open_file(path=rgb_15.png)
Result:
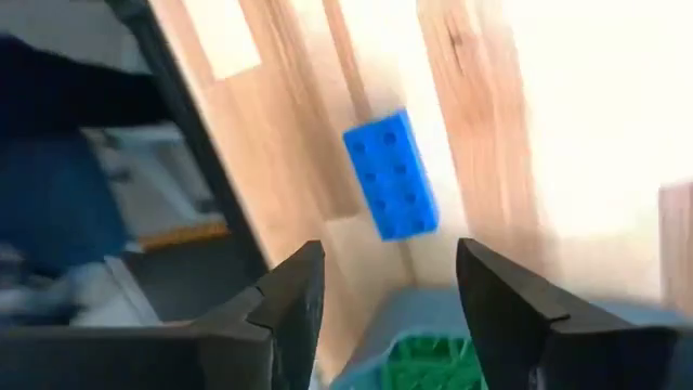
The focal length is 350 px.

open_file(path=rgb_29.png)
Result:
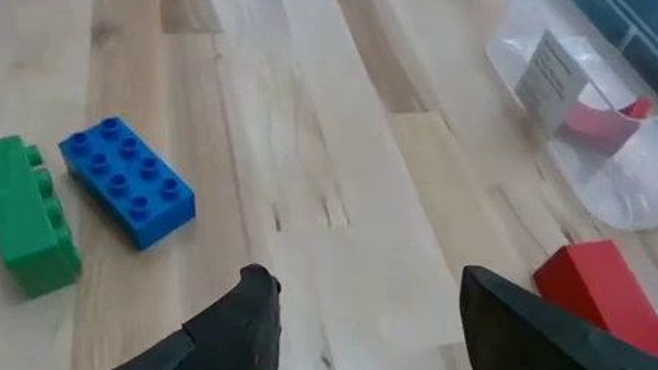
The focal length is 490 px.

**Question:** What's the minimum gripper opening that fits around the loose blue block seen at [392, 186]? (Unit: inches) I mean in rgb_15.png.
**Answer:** Probably around 1.4 inches.

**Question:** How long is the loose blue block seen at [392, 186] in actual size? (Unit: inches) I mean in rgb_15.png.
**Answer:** I'd say 2.6 inches.

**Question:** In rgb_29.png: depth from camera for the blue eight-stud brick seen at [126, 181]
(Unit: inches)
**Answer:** It's roughly 8.7 inches from the lens.

